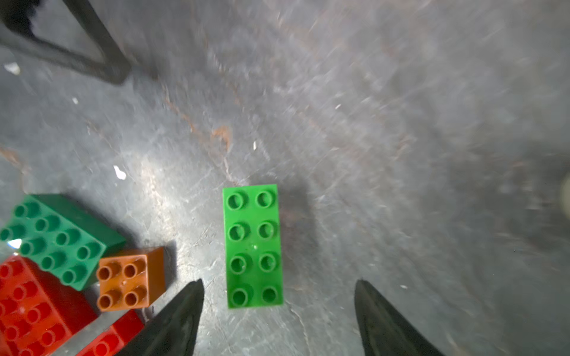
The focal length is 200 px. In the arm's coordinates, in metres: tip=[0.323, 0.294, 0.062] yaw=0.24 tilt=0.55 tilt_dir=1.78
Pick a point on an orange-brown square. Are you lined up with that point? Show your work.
Orange-brown square: at (130, 279)
Where the gripper would land: (280, 276)
Gap right in the picture ~ -0.098 m
Gap up in the picture ~ -0.009 m
Picture right, in the arm's axes = (cos(yaw), sin(yaw)) = (cos(0.24), sin(0.24)) = (0.971, 0.238)
Picture up, in the arm's axes = (-sin(yaw), cos(yaw)) = (-0.238, 0.971)
Move = gap right * picture right + gap up * picture up = -0.098 * (0.971, 0.238) + (-0.009) * (-0.238, 0.971) = (-0.093, -0.032) m
New position = tip + move = (0.323, 0.294) + (-0.093, -0.032) = (0.230, 0.262) m
Length of the move = sqrt((-0.093)**2 + (-0.032)**2) = 0.098 m
Lined up (within 0.02 m)? 0.098 >= 0.02, so no
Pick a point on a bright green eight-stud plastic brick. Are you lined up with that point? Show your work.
Bright green eight-stud plastic brick: at (253, 246)
Where the gripper would land: (280, 276)
Gap right in the picture ~ -0.016 m
Gap up in the picture ~ 0.015 m
Picture right, in the arm's axes = (cos(yaw), sin(yaw)) = (cos(0.24), sin(0.24)) = (0.971, 0.238)
Picture up, in the arm's axes = (-sin(yaw), cos(yaw)) = (-0.238, 0.971)
Move = gap right * picture right + gap up * picture up = -0.016 * (0.971, 0.238) + 0.015 * (-0.238, 0.971) = (-0.019, 0.011) m
New position = tip + move = (0.323, 0.294) + (-0.019, 0.011) = (0.304, 0.305) m
Length of the move = sqrt((-0.019)**2 + 0.011**2) = 0.022 m
Lined up (within 0.02 m)? 0.022 >= 0.02, so no
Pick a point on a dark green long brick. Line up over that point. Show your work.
Dark green long brick: at (59, 238)
Where the gripper would land: (280, 276)
Gap right in the picture ~ -0.144 m
Gap up in the picture ~ 0.016 m
Picture right, in the arm's axes = (cos(yaw), sin(yaw)) = (cos(0.24), sin(0.24)) = (0.971, 0.238)
Picture up, in the arm's axes = (-sin(yaw), cos(yaw)) = (-0.238, 0.971)
Move = gap right * picture right + gap up * picture up = -0.144 * (0.971, 0.238) + 0.016 * (-0.238, 0.971) = (-0.144, -0.019) m
New position = tip + move = (0.323, 0.294) + (-0.144, -0.019) = (0.179, 0.275) m
Length of the move = sqrt((-0.144)**2 + (-0.019)**2) = 0.145 m
Lined up before moving (within 0.02 m)? 0.145 >= 0.02, so no
